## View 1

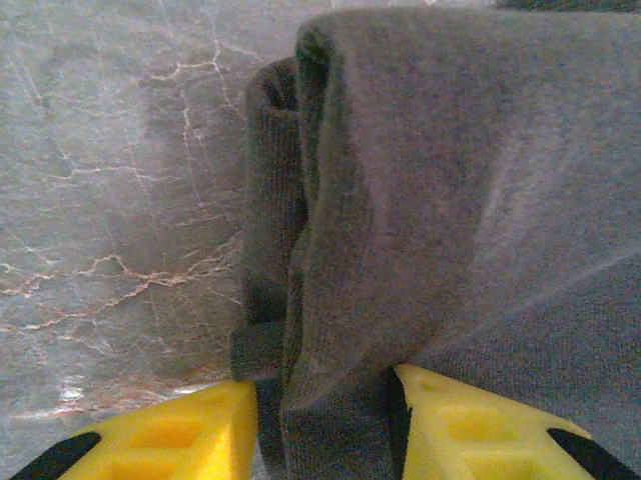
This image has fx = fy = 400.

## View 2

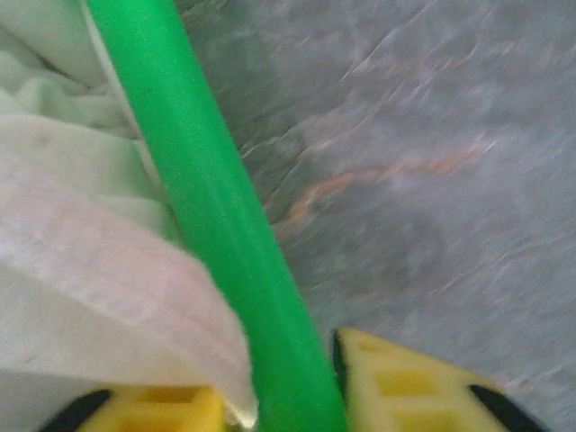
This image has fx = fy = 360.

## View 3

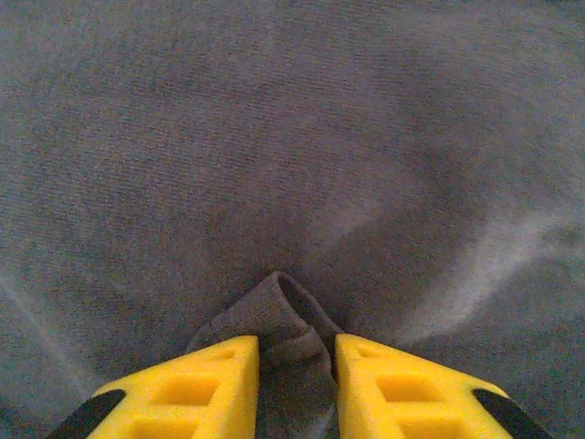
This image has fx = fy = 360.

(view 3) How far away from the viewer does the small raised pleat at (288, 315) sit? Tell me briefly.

8.5 centimeters, roughly.

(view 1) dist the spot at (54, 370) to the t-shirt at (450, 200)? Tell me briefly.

About 9.7 centimeters, straight-line.

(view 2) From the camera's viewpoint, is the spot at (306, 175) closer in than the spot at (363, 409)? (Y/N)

N

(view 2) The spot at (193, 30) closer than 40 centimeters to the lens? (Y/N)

Y

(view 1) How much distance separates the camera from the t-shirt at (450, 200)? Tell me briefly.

It's about 8.2 centimeters away.

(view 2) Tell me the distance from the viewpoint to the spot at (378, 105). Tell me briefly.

14.8 centimeters.

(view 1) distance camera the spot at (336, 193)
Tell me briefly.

Depth: 7.5 centimeters.

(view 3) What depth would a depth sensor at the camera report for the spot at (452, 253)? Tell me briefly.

The depth is 9.1 centimeters.

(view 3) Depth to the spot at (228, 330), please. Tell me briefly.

Somewhere near 9.0 centimeters.

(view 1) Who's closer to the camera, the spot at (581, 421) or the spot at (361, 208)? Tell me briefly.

The closer one is the spot at (361, 208).

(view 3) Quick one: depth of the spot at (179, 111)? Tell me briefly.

Depth: 9.1 centimeters.

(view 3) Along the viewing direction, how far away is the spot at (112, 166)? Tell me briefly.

Approximately 9.4 centimeters.

